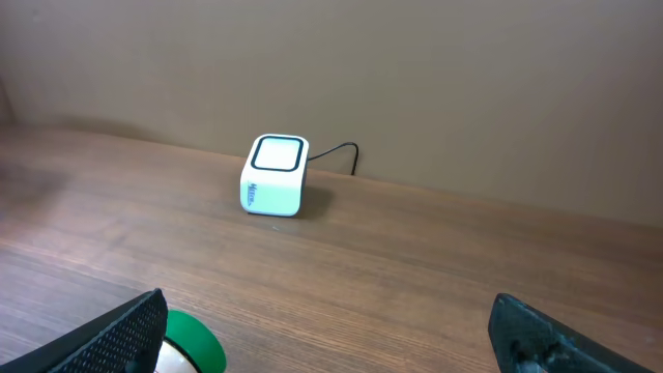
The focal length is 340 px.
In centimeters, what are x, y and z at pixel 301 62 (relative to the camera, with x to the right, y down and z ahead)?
(-4.6, -21.6, 58.9)

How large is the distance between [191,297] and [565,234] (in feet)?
1.71

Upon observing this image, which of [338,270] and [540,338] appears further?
[338,270]

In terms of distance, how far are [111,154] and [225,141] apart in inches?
8.80

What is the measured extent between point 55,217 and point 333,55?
0.48 metres

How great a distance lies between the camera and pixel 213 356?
0.23 meters

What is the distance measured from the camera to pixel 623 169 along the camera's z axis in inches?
20.39

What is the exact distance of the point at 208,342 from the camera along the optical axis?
23.4 centimetres

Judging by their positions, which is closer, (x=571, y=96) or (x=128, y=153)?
(x=571, y=96)

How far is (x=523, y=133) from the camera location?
21.12 inches

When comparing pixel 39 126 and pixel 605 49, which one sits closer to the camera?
pixel 605 49

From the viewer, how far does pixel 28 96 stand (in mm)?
811

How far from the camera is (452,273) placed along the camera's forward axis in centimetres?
40.6

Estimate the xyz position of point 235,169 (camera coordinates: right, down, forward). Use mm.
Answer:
(-177, -31, 642)

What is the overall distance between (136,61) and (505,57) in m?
0.69

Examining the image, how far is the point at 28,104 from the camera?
821 mm

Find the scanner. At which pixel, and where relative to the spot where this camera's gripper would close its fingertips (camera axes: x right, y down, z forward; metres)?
(277, 175), offset (-0.074, -0.049, 0.390)

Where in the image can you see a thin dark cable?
(355, 159)

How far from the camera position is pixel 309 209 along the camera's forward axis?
1.704 ft
